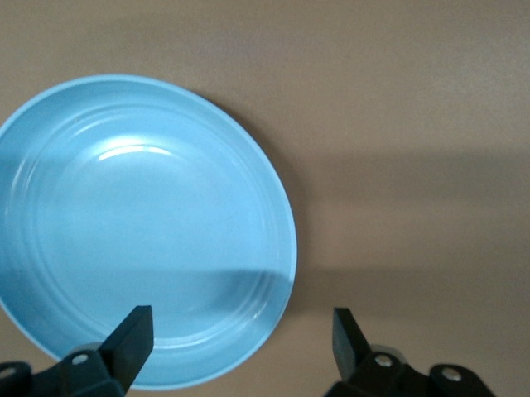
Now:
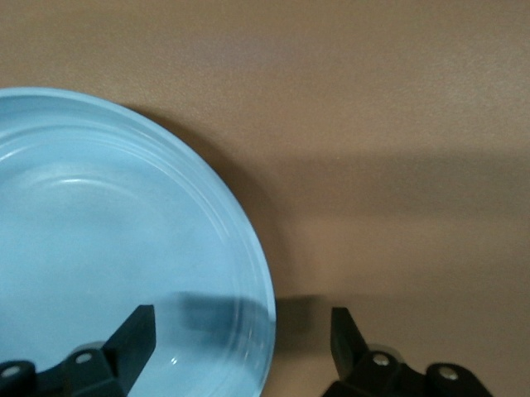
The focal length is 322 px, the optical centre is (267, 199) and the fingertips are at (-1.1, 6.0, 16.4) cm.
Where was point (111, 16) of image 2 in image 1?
[170, 17]
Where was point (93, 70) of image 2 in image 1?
[154, 60]
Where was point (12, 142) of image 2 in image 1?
[91, 117]
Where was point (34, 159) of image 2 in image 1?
[109, 130]
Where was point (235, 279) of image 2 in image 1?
[268, 251]
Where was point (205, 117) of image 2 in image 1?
[242, 98]
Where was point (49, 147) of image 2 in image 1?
[120, 121]
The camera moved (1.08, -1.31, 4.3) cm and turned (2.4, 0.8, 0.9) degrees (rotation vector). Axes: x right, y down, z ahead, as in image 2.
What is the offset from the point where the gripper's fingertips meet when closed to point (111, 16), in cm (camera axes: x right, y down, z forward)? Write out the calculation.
In image 1: (170, 17)
Lens distortion: small
With the camera's turn undone = (170, 17) rotated by (-2.4, -0.8, -0.9) degrees = (165, 35)
Parallax in x = 165 − 111 = 54 px
Pixels from centre = 165 − 267 = -102 px
Depth = (focal length × move right − pixels from centre × move ahead) ÷ parallax = (322 × 1.08 − (-102) × 4.3) ÷ 54 = (347.76 − (-438.6)) ÷ 54 = 786.36 ÷ 54 = 14.6 cm
Right of the camera ≈ -7.2 cm
Down from the camera ≈ -8.5 cm
Offset = (right, down, depth) − fingertips = (-7.2, -8.5, 14.6) − (-1.1, 6.0, 16.4) = (-6.1, -14.5, -1.8) cm
Between the fingers? no
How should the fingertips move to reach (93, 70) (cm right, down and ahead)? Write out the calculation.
In image 1: (154, 60)
Lens distortion: small
With the camera's turn undone = (154, 60) rotated by (-2.4, -0.8, -0.9) degrees = (149, 77)
Parallax in x = 149 − 93 = 56 px
Pixels from centre = 149 − 267 = -118 px
Depth = (focal length × move right − pixels from centre × move ahead) ÷ parallax = (322 × 1.08 − (-118) × 4.3) ÷ 56 = (347.76 − (-507.4)) ÷ 56 = 855.16 ÷ 56 = 15.3 cm
Right of the camera = (x − centre x) × depth ÷ focal length = (93 − 267) × 15.3 ÷ 322 = -8.3 cm
Down from the camera = (y − centre y) × depth ÷ focal length = (70 − 199) × 15.3 ÷ 322 = -6.1 cm
Offset = (right, down, depth) − fingertips = (-8.3, -6.1, 15.3) − (-1.1, 6.0, 16.4) = (-7.2, -12.1, -1.1) cm
Between the fingers? no
